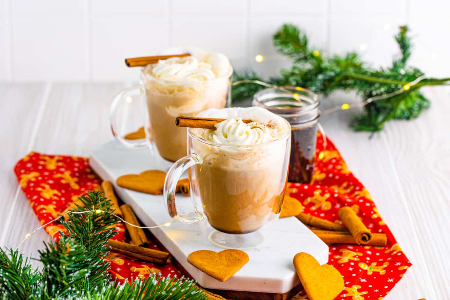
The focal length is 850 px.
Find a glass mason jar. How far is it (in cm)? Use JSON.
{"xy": [299, 122], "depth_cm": 88.8}
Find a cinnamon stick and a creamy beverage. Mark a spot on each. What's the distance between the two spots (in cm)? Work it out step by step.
Cinnamon stick: at (200, 122), depth ≈ 73.7 cm
Creamy beverage: at (241, 168), depth ≈ 72.5 cm
Difference across the image ≈ 5.3 cm
Depth difference = 73.7 - 72.5 = 1.2 cm
Total distance = sqrt(difference across the image^2 + depth difference^2) = sqrt(5.3^2 + 1.2^2) = 5.4 cm
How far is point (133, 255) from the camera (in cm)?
78.4
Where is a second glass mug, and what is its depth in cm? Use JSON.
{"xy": [232, 187], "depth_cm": 73.5}
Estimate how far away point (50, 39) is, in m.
1.220
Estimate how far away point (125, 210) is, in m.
0.854
